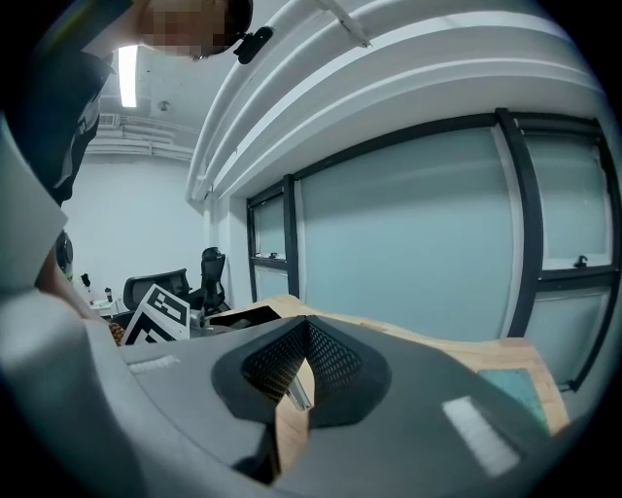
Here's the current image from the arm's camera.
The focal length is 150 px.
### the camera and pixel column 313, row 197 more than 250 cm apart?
no

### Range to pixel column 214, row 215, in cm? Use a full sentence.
The distance between the lens and pixel column 214, row 215 is 224.1 cm.

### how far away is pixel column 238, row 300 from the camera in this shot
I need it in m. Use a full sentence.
From the viewpoint of this photo, pixel column 238, row 300 is 1.916 m away.

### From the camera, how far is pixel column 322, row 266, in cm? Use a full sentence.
Looking through the camera, pixel column 322, row 266 is about 122.9 cm away.

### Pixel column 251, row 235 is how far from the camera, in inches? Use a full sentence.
Pixel column 251, row 235 is at a depth of 77.8 in.

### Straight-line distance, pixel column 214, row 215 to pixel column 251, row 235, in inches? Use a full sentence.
The direct distance between pixel column 214, row 215 and pixel column 251, row 235 works out to 37.0 in.

